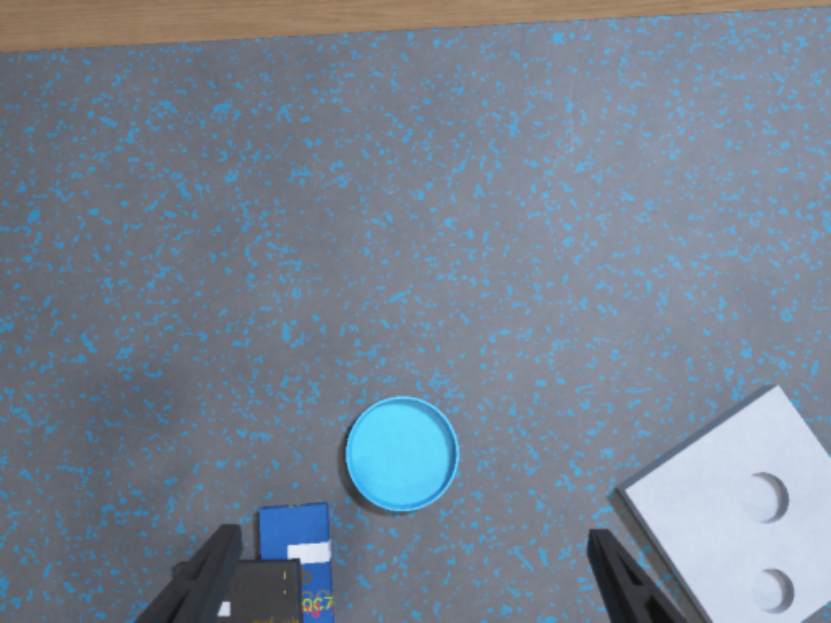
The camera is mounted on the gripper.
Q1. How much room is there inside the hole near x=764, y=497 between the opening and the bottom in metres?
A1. 0.007

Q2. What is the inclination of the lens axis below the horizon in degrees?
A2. 82

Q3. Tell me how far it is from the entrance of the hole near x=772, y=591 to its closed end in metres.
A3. 0.008

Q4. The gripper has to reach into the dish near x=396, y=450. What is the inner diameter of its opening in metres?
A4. 0.062

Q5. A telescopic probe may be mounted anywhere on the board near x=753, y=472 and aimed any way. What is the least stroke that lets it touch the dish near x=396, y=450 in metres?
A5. 0.096

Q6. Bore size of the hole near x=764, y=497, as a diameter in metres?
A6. 0.029

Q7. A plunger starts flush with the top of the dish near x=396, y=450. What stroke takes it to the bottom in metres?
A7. 0.009

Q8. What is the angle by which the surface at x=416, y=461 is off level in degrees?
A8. 0

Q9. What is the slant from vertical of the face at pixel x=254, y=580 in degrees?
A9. 78

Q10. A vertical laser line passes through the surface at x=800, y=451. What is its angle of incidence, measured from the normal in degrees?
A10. 0

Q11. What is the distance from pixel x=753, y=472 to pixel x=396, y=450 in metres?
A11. 0.205

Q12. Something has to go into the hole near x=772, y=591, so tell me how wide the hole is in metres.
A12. 0.024

